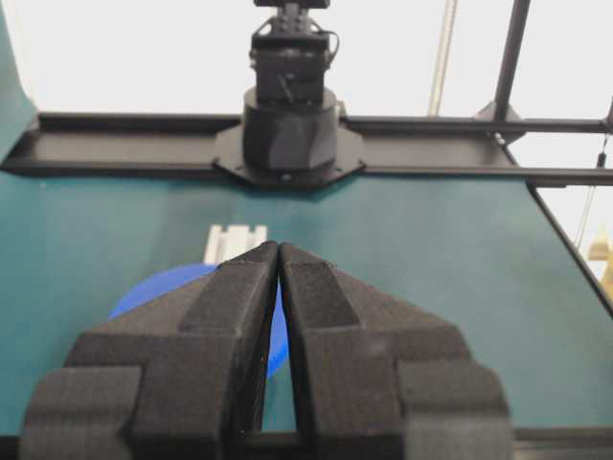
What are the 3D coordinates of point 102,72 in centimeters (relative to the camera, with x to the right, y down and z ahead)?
(-37.0, -29.4, 116.5)

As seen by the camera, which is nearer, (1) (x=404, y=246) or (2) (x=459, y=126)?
(1) (x=404, y=246)

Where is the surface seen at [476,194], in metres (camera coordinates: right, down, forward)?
(0.240, -0.042, 0.805)

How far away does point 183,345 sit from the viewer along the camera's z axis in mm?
89

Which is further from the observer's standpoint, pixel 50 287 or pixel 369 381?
pixel 50 287

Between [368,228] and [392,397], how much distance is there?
64.9 centimetres

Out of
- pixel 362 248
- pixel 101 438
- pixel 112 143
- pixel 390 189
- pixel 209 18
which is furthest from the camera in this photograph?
pixel 209 18

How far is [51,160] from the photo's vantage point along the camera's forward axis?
0.832 metres

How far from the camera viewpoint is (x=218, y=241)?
678 mm

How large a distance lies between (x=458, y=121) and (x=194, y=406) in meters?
0.963

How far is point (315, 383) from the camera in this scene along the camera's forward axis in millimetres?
87

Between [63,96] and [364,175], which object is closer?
[364,175]

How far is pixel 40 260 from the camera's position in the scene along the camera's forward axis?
650 mm

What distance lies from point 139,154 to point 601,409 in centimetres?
66.2

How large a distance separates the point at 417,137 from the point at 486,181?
0.529ft

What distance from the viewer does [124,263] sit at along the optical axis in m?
0.650

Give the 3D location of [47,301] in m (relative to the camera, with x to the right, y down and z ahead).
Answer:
(-0.241, 0.073, 0.592)

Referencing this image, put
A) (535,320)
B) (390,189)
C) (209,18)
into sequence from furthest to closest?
(209,18)
(390,189)
(535,320)

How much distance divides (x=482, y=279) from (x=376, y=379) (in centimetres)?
59.0

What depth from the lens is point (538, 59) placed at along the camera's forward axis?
120.6 cm

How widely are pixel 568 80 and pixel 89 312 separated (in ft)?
3.475

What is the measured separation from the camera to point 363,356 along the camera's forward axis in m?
0.088

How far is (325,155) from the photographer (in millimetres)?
815
